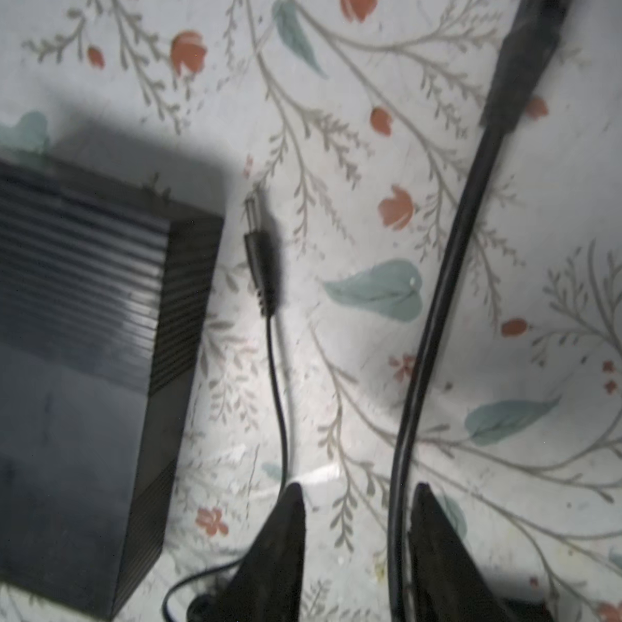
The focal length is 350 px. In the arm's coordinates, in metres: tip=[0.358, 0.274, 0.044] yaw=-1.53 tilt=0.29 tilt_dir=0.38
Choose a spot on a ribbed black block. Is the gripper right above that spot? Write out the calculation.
Ribbed black block: at (84, 262)
Where the gripper would land: (364, 431)
Gap right in the image ~ -0.075 m
Gap up in the image ~ 0.060 m
Image right, in the arm's axes = (cos(yaw), sin(yaw)) = (cos(-1.53), sin(-1.53)) = (0.041, -0.999)
Image up, in the arm's axes = (-sin(yaw), cos(yaw)) = (0.999, 0.041)
Move = gap right * image right + gap up * image up = -0.075 * (0.041, -0.999) + 0.060 * (0.999, 0.041) = (0.057, 0.077) m
New position = tip + move = (0.358, 0.274) + (0.057, 0.077) = (0.415, 0.351) m
Length of the move = sqrt(0.057**2 + 0.077**2) = 0.096 m
Lined up (within 0.02 m)? 0.096 >= 0.02, so no
